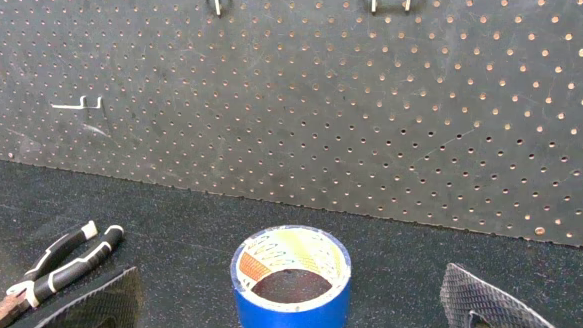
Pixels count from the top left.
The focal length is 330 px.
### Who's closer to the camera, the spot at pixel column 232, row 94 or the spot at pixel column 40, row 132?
spot at pixel column 232, row 94

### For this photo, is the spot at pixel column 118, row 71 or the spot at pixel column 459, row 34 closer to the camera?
spot at pixel column 459, row 34

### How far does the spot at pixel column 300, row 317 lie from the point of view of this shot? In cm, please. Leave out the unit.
21.6

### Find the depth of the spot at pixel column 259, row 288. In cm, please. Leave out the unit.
29.4

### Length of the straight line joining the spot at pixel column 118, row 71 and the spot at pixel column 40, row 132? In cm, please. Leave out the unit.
19.0

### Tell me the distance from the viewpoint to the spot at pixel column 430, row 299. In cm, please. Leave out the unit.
27.9

